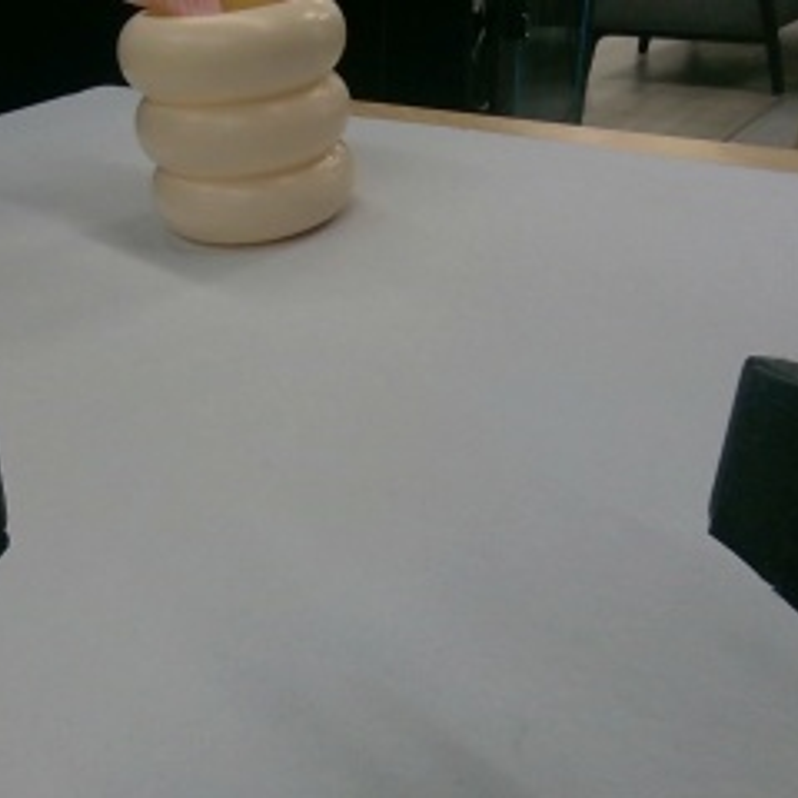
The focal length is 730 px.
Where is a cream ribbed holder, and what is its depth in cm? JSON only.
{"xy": [237, 118], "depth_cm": 30.8}
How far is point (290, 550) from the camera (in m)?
0.185
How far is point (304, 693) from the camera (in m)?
0.152
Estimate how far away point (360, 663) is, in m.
0.156
